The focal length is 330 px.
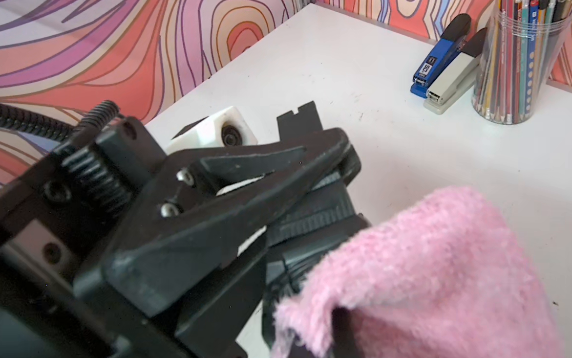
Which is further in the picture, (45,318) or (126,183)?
(126,183)

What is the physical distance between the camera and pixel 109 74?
59.1cm

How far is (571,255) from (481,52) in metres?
0.251

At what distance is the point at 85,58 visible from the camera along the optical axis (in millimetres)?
559

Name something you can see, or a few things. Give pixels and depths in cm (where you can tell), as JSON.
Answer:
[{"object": "pink cloth", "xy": [435, 271]}, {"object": "black watch", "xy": [315, 215], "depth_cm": 11.1}]

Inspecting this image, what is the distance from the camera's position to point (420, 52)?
21.68 inches

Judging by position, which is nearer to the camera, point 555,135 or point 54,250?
point 54,250

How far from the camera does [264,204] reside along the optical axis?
0.110 m

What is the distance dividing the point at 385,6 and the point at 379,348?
0.666 m

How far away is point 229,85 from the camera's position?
623 millimetres

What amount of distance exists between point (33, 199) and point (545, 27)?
0.441 meters

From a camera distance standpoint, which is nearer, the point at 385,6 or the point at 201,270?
the point at 201,270

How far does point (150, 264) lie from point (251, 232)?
0.029 meters

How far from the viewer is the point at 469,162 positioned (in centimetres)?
41.1

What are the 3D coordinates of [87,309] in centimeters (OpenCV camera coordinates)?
(-5.8, 3.5, 11.4)

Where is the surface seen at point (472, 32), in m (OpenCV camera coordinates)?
(0.324, -0.236, 0.504)

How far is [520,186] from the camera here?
14.80 inches

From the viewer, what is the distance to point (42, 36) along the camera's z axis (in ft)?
1.676
